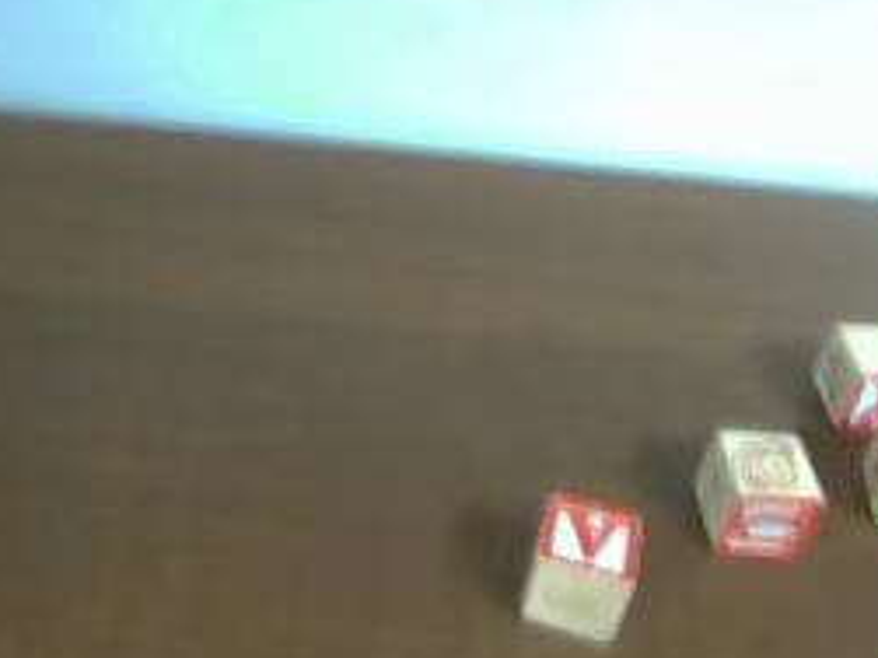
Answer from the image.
1. I need the width of the red-faced cube at (760,502).
Options: 1.6 inches | 2.6 inches
1.6 inches
2. Give me the range from the camera to the red-faced cube at (760,502).
Options: 31.6 inches | 7.1 inches | 15.0 inches | 66.8 inches
15.0 inches
